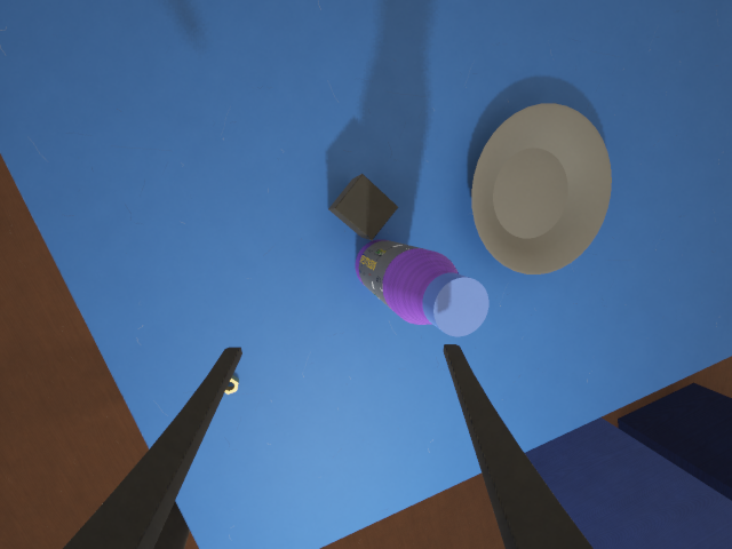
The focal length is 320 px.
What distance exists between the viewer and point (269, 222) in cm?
25.8

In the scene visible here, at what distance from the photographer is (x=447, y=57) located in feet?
0.884

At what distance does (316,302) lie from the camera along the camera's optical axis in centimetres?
27.9

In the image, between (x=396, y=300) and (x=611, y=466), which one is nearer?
(x=396, y=300)

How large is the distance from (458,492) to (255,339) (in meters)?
1.780

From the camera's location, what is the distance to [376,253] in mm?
236

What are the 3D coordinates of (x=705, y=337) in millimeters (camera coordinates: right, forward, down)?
(443, 414, 83)

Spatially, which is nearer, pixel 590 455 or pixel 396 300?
pixel 396 300

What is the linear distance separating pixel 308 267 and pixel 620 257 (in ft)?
1.132

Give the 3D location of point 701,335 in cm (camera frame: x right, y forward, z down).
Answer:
(43.6, 41.1, 7.9)

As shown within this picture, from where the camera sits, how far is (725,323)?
41.8 cm

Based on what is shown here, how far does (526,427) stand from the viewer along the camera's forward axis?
14.39 inches

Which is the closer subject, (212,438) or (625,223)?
(212,438)

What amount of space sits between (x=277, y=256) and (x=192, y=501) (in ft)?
0.768

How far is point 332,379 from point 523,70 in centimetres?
33.3

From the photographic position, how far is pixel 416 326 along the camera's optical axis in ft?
1.010

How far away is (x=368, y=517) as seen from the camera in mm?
334
